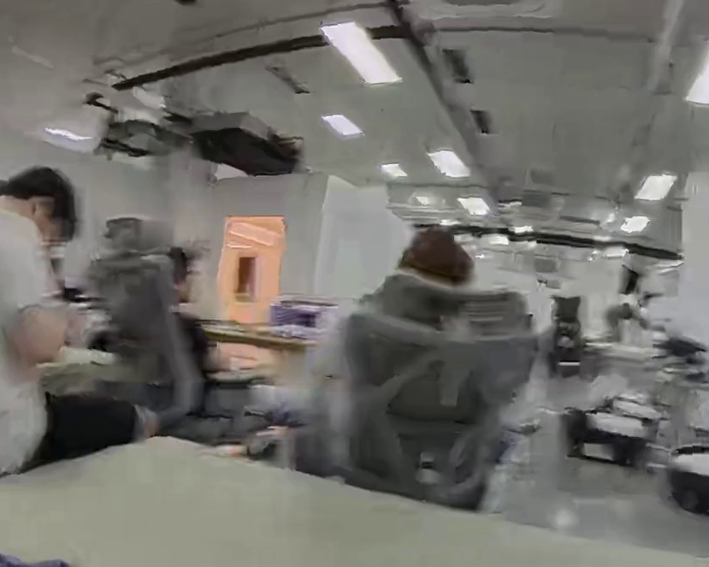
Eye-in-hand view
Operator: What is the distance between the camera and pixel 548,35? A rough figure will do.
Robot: 5.7 metres
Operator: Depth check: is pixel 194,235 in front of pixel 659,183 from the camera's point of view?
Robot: No
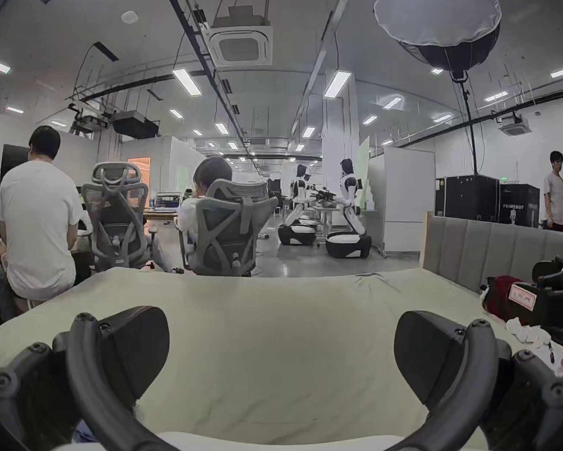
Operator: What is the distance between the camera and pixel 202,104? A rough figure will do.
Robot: 6.2 metres
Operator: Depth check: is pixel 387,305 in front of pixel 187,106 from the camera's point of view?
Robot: Yes
